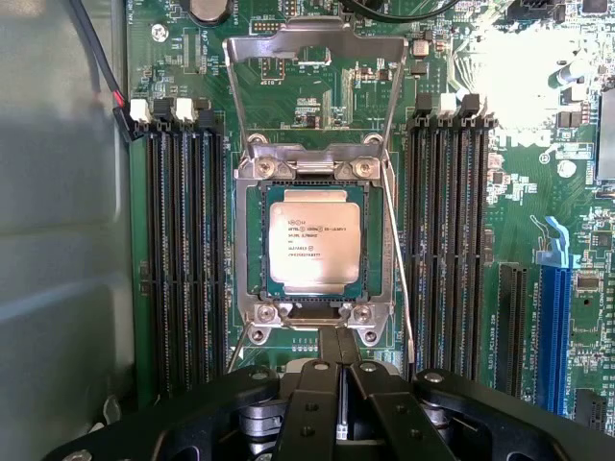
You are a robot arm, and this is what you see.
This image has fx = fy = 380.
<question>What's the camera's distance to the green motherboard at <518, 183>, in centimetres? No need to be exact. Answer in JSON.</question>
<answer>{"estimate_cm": 18}</answer>
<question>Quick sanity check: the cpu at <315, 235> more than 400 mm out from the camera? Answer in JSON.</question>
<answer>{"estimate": false}</answer>
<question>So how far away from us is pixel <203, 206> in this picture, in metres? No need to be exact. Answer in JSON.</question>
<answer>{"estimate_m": 0.19}</answer>
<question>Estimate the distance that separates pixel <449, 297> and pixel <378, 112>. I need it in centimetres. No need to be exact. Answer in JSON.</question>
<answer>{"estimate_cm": 10}</answer>
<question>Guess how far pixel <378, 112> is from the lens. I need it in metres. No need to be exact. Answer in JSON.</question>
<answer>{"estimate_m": 0.18}</answer>
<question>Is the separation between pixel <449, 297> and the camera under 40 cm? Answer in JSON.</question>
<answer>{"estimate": true}</answer>
